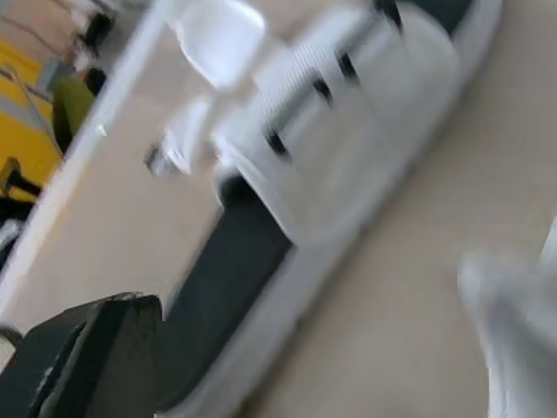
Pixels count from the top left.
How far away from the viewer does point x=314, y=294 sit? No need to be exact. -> About 25 centimeters
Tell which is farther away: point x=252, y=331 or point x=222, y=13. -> Point x=222, y=13
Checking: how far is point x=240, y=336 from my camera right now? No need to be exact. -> About 24 centimeters
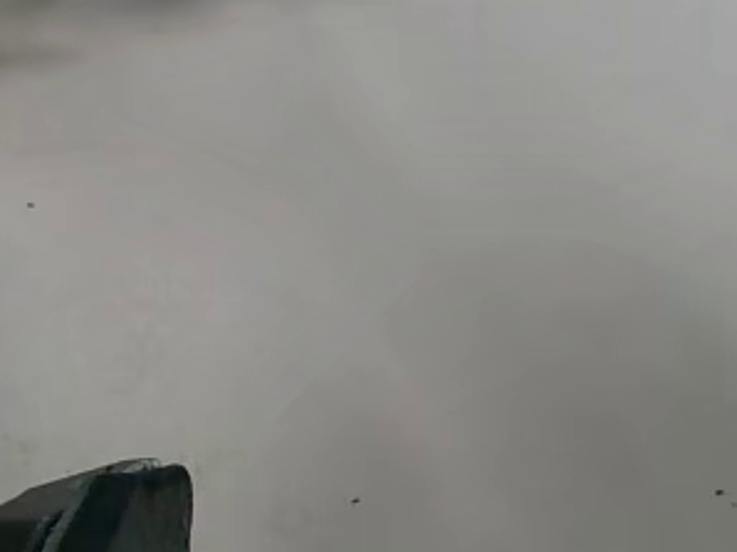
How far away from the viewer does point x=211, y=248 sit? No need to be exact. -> About 20 centimeters
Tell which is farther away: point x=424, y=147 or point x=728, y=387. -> Point x=424, y=147
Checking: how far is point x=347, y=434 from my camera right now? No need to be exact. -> About 15 centimeters
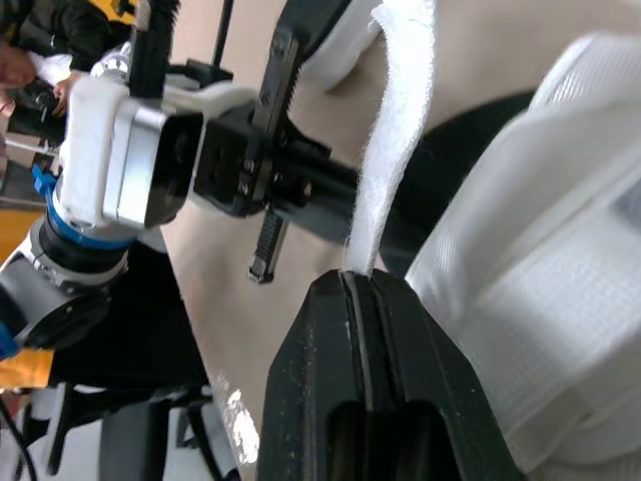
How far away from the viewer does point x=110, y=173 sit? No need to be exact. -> About 12 centimeters
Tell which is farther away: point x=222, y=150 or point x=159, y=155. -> Point x=222, y=150
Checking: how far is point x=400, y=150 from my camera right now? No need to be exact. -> About 8 centimeters
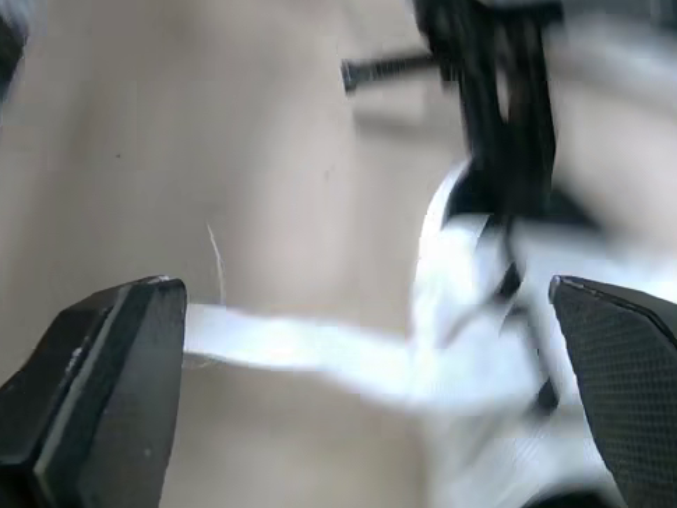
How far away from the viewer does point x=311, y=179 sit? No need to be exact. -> About 22 centimeters
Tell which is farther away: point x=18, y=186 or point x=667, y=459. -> Point x=18, y=186
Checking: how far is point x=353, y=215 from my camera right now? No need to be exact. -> About 22 centimeters
